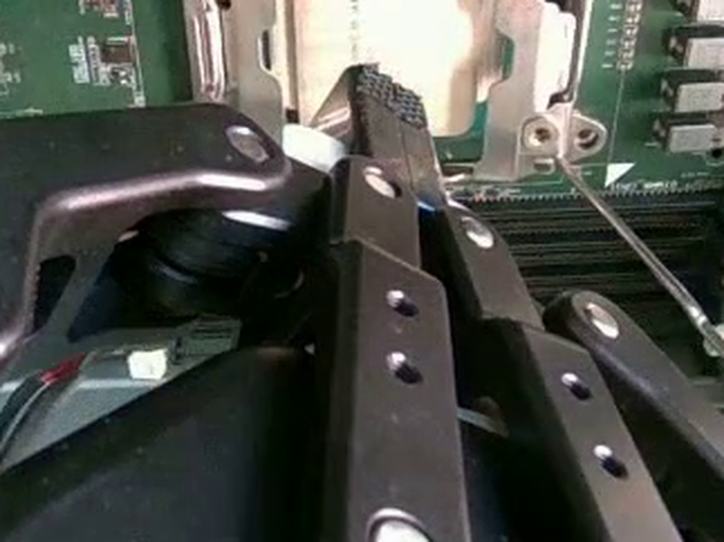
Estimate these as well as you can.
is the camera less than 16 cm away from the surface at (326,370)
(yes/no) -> yes
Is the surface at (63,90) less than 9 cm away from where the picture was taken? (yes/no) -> no
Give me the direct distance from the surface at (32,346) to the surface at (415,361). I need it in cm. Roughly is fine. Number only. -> 4
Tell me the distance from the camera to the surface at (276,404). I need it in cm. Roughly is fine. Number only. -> 8
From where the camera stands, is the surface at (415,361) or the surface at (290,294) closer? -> surface at (415,361)
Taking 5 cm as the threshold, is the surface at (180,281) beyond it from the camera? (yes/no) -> yes
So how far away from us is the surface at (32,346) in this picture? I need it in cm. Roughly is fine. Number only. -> 10
